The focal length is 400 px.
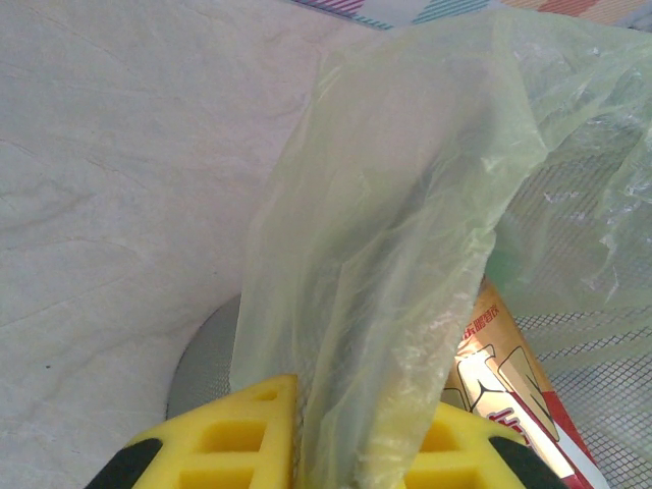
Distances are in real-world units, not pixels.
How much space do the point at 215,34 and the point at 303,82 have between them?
0.333 ft

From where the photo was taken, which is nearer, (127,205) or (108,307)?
(108,307)

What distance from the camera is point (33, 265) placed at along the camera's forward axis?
0.911 feet

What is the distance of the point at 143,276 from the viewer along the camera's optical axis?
313 millimetres

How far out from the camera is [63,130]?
12.11 inches

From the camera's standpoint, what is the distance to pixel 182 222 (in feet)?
1.109

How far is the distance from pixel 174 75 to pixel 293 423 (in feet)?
1.220

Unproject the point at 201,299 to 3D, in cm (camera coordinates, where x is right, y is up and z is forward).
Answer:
(-9.9, -4.4, 33.1)

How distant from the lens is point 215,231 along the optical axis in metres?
0.351

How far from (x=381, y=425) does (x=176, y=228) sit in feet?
0.996

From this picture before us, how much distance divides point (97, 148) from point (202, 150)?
8.5 cm

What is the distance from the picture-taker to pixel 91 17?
13.33 inches

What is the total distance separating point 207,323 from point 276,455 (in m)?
0.279

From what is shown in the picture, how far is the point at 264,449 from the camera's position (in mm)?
63

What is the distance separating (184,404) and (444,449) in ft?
0.840

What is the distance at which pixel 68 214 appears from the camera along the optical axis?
11.65 inches

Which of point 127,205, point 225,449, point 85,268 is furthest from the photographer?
point 127,205

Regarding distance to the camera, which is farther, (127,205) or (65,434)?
(127,205)

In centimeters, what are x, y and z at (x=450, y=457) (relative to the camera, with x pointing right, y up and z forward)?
(2.0, -3.3, 6.2)

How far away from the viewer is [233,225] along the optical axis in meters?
0.361

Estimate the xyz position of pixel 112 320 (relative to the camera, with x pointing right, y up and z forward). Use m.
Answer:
(-0.154, -0.055, 0.295)

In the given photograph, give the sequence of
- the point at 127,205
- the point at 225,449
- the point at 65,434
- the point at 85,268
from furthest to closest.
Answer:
the point at 127,205
the point at 85,268
the point at 65,434
the point at 225,449

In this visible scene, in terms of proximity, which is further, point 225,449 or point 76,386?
point 76,386
